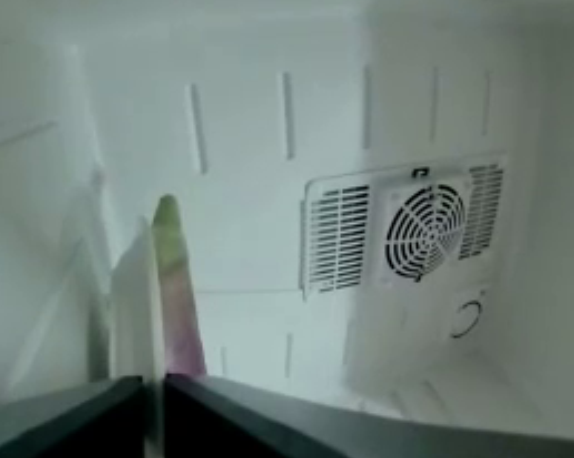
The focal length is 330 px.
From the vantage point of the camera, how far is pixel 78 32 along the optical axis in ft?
0.497

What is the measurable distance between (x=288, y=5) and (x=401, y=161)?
5.61 inches

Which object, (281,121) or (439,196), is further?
(439,196)

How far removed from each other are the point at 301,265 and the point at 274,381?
0.132 m

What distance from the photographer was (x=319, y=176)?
0.256 m

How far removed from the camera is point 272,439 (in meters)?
0.073

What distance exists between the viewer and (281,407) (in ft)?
0.288

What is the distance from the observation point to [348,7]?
214 millimetres

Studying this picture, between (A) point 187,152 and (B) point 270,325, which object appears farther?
(B) point 270,325

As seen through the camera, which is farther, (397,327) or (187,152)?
(397,327)

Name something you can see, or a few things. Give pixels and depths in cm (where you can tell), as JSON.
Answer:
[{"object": "plate", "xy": [136, 321]}, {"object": "eggplant", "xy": [179, 299]}, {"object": "fan vent", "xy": [410, 227], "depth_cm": 29.5}]

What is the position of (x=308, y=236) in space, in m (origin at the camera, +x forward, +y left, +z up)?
(0.274, -0.016, -0.006)

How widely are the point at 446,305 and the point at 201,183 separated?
0.287m

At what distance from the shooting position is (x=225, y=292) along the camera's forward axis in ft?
0.882

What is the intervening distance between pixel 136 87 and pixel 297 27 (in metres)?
0.111

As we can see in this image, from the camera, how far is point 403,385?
0.376 metres

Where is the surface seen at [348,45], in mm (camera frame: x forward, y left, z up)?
(225, -48, 122)

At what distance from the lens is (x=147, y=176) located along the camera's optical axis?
0.683ft
